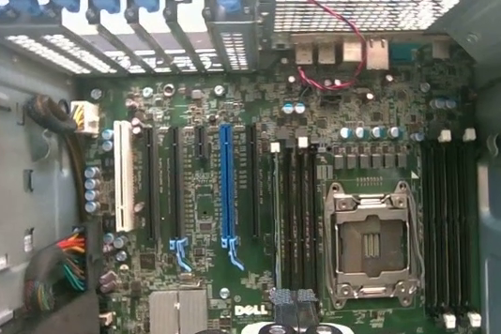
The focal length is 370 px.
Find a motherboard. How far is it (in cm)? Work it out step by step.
Pixel: (261, 183)
Endpoints: (95, 215), (471, 202)
Apparent span = √((471 − 95)² + (215 − 202)²) = 376 px
Real span ≈ 31.4 cm
Distance = focal length × real span / apparent span = 370 × 31.4 / 376 = 30.9 cm
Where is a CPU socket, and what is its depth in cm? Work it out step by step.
Pixel: (367, 225)
Endpoints: (368, 194), (372, 298)
Apparent span = √((372 − 368)² + (298 − 194)²) = 104 px
Real span ≈ 8.6 cm
Distance = focal length × real span / apparent span = 370 × 8.6 / 104 = 30.6 cm
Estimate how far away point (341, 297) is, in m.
0.30
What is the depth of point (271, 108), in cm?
30.9
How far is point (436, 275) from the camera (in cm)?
30.8
